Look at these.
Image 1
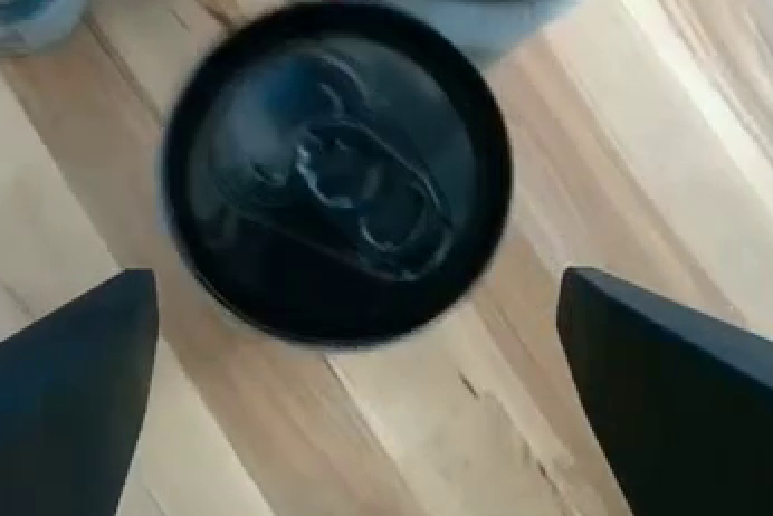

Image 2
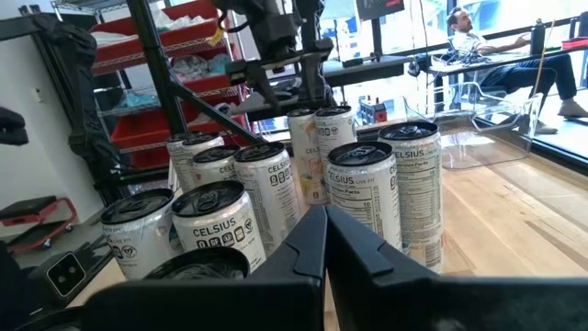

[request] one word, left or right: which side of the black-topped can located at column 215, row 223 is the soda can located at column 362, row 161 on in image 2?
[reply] right
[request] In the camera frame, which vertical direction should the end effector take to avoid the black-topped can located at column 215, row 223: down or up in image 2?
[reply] up
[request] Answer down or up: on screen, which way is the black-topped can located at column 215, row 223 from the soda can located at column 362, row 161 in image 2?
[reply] down
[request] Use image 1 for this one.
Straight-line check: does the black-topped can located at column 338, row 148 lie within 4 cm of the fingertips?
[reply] yep
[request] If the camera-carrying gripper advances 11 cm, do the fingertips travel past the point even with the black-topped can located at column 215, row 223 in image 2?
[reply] yep
